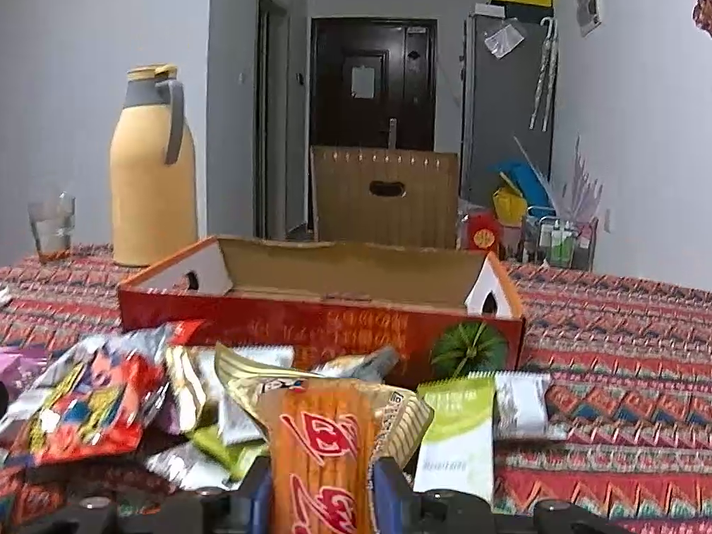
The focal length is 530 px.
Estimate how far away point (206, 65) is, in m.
2.633
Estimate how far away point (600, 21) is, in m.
1.718
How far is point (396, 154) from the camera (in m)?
1.337
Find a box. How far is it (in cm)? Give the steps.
Location: (367, 194)
Edges: (312, 193), (457, 201)
Size in pixels = √((457 - 312)² + (201 - 193)²) = 145 px
Actual size ≈ 38.3 cm
Distance from the camera = focal length · actual size / size in pixels = 530 · 38.3 / 145 = 140.0 cm
